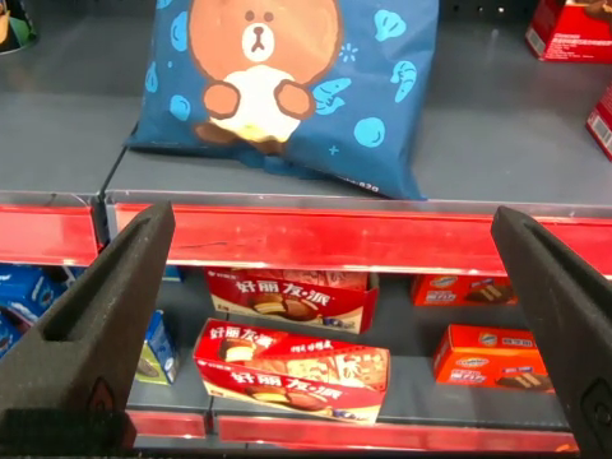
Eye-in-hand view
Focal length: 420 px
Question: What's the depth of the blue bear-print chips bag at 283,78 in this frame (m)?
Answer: 0.209 m.

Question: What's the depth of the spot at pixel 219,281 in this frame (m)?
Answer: 0.594 m.

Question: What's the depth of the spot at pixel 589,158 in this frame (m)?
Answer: 0.280 m.

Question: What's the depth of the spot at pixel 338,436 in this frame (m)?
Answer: 0.555 m.

